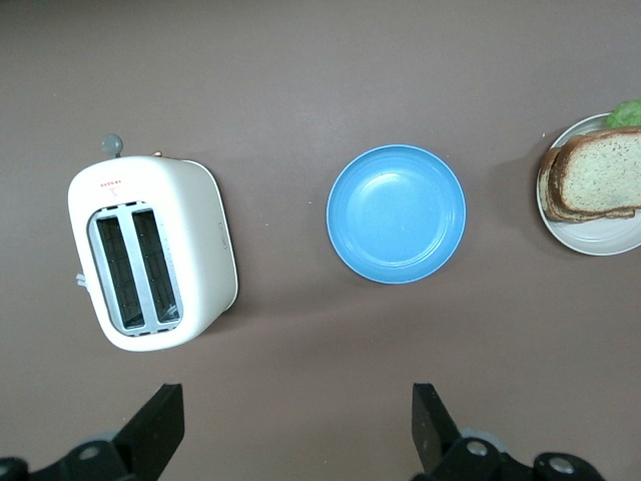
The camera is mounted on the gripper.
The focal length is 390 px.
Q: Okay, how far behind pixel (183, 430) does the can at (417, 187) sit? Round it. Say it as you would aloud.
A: not in the image
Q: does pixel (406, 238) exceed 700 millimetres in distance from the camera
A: no
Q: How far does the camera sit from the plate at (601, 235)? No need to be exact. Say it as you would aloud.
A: five hundred sixty-six millimetres
